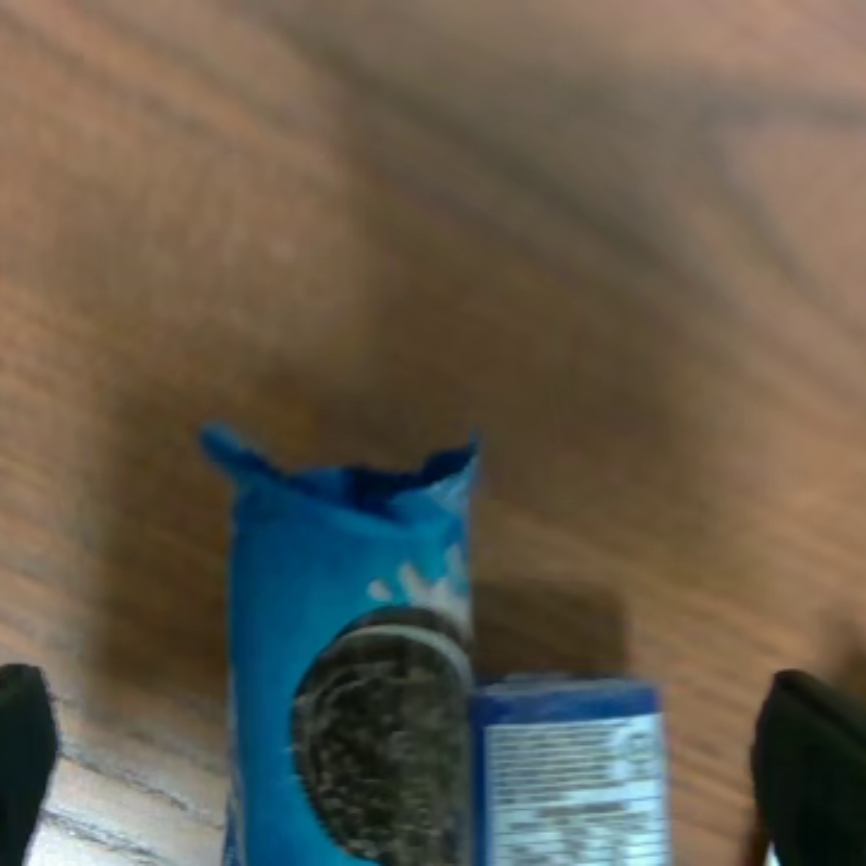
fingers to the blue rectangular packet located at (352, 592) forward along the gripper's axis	3 cm
